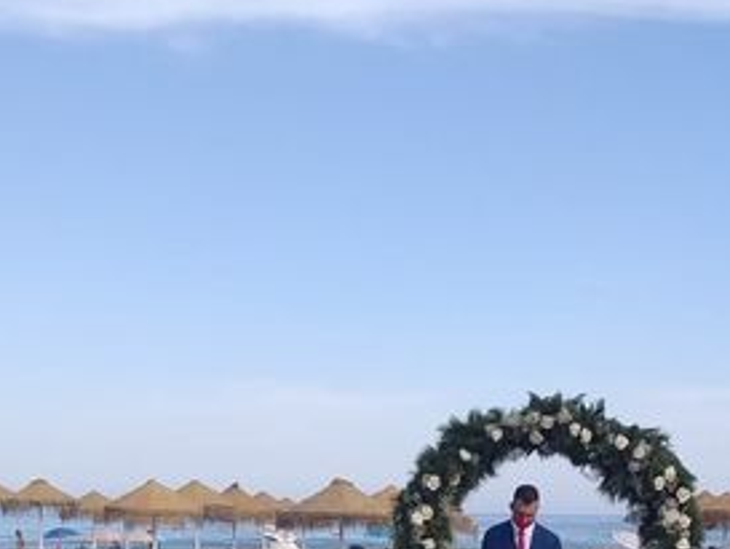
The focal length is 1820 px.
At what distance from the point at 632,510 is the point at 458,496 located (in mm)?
1146

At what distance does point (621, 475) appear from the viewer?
38.8ft

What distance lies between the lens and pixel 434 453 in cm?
1201

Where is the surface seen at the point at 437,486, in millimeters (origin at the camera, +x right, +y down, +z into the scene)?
(473, 1386, 11885)

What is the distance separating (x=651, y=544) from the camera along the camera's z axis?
455 inches

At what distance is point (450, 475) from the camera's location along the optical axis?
39.3 feet

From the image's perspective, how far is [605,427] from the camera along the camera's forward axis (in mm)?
11766

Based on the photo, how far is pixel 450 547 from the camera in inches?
466

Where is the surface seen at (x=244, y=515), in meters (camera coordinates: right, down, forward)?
(-2.68, 5.40, 41.06)

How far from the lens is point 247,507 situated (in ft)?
133

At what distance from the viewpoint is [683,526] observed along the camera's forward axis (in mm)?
11386

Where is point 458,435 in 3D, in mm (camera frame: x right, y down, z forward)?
(619, 1062, 11987)

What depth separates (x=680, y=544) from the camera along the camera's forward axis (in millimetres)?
11355
